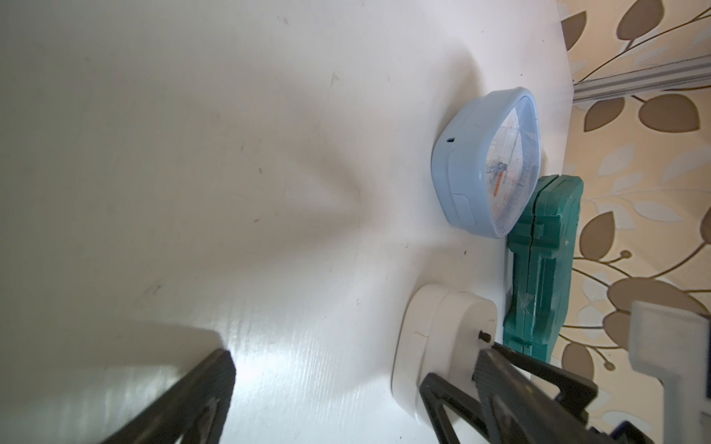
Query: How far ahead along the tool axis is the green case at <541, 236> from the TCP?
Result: Something like 7.9 in.
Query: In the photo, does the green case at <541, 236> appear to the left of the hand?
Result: no
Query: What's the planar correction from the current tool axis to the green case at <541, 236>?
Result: Go 9.0 in to the right and 2.5 in down.
